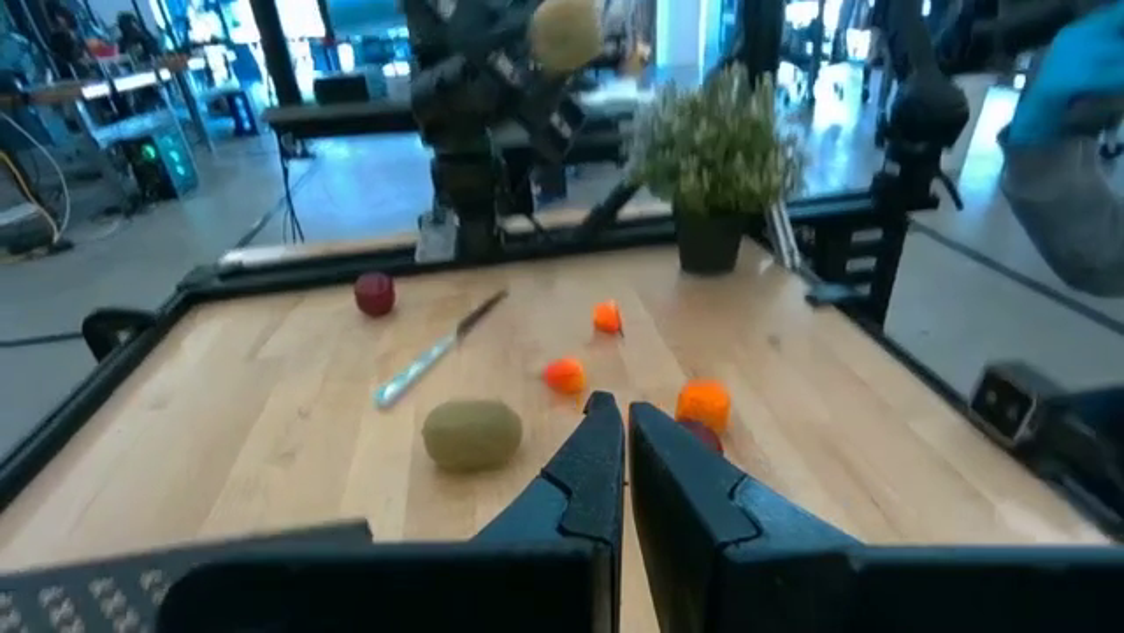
Would a leftward swipe starting at the brownish-green oval fruit at (475, 428), as seen by the camera, head toward the potted plant? Answer: no
From the camera's angle, does the potted plant head right if it's pushed away from the red fruit at (373, 283)? Answer: yes
For a grab at the centre of this view, which way would the grab be too far relative to the red fruit at (373, 283), right or left? Answer: right
In a depth map from this camera where larger values mean farther, would the red fruit at (373, 283) have a smaller value than the brownish-green oval fruit at (475, 428)? Answer: no
